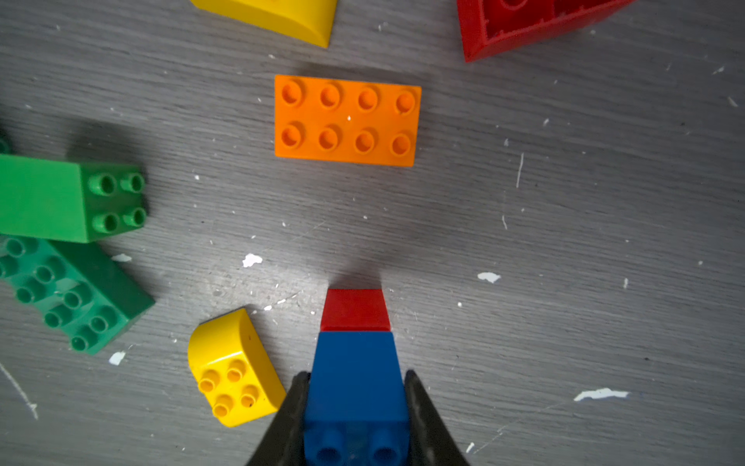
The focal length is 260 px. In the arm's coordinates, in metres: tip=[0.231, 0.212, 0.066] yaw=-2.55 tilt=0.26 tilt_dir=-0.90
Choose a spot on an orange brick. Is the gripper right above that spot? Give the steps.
Orange brick: at (347, 119)
Where the gripper would land: (360, 384)
Offset right in the image ≈ -0.008 m
Offset up in the image ≈ 0.091 m
Image right, in the arm's axes = (cos(yaw), sin(yaw)) = (cos(-2.55), sin(-2.55)) = (-0.830, -0.558)
Image up, in the arm's axes = (-sin(yaw), cos(yaw)) = (0.558, -0.830)
Move = offset right × image right + offset up × image up = -0.008 × (-0.830, -0.558) + 0.091 × (0.558, -0.830) = (0.057, -0.071) m
Target = tip + move = (0.231, 0.212) + (0.057, -0.071) = (0.288, 0.141) m
Distance to move = √(0.057² + (-0.071)²) = 0.091 m
Lined up (within 0.02 m)? 0.091 ≥ 0.02, so no
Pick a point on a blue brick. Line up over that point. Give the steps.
Blue brick: at (357, 399)
Where the gripper would land: (360, 384)
Offset right in the image ≈ -0.001 m
Offset up in the image ≈ 0.006 m, ignoring height (the point only appears below the landing spot because of the viewpoint)
Image right, in the arm's axes = (cos(yaw), sin(yaw)) = (cos(-2.55), sin(-2.55)) = (-0.830, -0.558)
Image up, in the arm's axes = (-sin(yaw), cos(yaw)) = (0.558, -0.830)
Move = offset right × image right + offset up × image up = -0.001 × (-0.830, -0.558) + 0.006 × (0.558, -0.830) = (0.004, -0.004) m
Target = tip + move = (0.231, 0.212) + (0.004, -0.004) = (0.235, 0.208) m
Distance to move = √(0.004² + (-0.004)²) = 0.006 m
Lined up already (within 0.02 m)? 0.006 < 0.02, so yes
